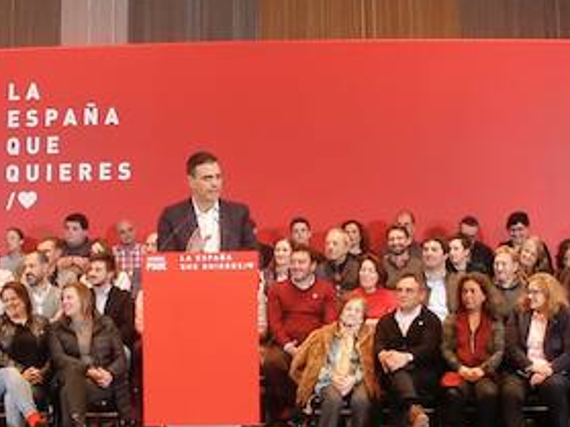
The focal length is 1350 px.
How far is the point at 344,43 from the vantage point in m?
8.90

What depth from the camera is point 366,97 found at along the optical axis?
885 cm

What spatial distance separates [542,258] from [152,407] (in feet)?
9.96

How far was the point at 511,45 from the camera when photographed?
888 cm

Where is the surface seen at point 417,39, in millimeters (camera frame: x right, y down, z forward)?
(896, -1172, 9200)

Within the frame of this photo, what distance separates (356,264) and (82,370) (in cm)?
198

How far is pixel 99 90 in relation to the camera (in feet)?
29.0

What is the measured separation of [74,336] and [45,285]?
86 centimetres

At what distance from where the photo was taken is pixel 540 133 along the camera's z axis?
28.9 ft

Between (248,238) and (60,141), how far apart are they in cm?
208

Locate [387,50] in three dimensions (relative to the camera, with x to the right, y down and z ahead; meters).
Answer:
(0.67, -1.07, 8.89)

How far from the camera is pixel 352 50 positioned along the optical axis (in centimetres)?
889

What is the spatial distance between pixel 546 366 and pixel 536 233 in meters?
2.58

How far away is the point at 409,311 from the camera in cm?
632

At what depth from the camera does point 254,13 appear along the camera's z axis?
32.5 feet

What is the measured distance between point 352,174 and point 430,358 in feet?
9.12

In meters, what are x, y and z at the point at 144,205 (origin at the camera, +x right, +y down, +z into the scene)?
(-0.93, -0.05, 8.83)

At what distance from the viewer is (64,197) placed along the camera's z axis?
28.9 feet
